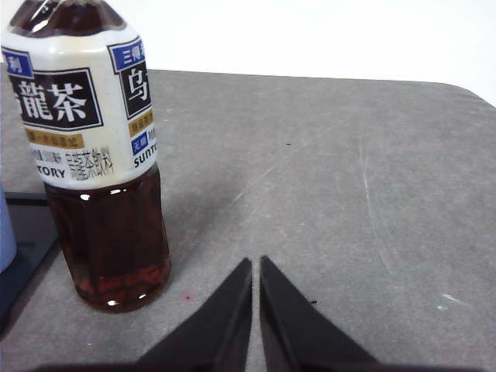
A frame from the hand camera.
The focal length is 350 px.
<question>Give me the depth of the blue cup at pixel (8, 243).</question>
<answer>Depth: 24.7cm.</answer>
